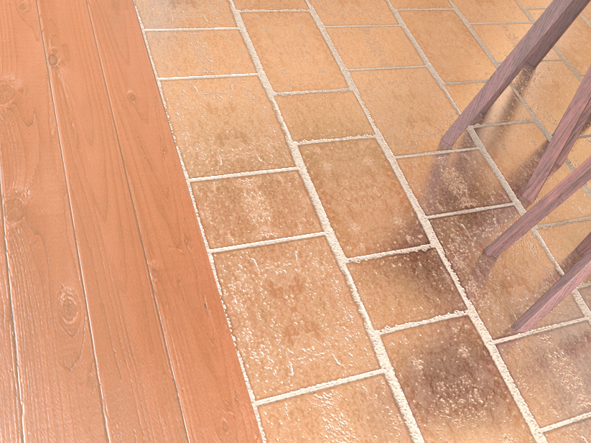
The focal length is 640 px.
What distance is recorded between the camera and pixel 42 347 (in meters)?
1.76

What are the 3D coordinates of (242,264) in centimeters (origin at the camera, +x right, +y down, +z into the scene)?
(-17, 14, 205)

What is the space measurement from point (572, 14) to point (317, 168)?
1.45 m

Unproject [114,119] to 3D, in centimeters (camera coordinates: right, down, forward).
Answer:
(-65, -37, 231)

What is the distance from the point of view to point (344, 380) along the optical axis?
6.18 feet

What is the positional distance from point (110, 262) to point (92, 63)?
0.91m

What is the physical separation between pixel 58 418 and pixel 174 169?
0.91 metres

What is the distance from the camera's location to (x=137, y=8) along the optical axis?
2.71 m

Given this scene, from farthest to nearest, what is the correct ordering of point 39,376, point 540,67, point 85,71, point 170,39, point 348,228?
point 540,67, point 170,39, point 85,71, point 348,228, point 39,376

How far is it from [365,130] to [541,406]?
1214 millimetres

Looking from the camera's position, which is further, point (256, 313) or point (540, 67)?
point (540, 67)

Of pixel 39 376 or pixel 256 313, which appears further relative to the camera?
pixel 256 313

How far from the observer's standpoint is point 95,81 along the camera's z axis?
2.40m

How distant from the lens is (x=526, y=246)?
2361 mm

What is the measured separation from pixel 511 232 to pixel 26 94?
5.83ft

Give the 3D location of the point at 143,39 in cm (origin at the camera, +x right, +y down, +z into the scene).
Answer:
(-62, -74, 261)

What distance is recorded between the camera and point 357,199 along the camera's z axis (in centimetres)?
232

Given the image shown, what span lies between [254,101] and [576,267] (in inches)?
52.6

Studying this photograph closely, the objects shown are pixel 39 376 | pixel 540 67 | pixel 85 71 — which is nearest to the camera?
pixel 39 376

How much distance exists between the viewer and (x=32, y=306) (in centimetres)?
182

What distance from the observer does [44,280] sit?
6.16 ft

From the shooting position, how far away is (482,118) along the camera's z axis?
9.09 ft

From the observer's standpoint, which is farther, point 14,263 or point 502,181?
point 502,181
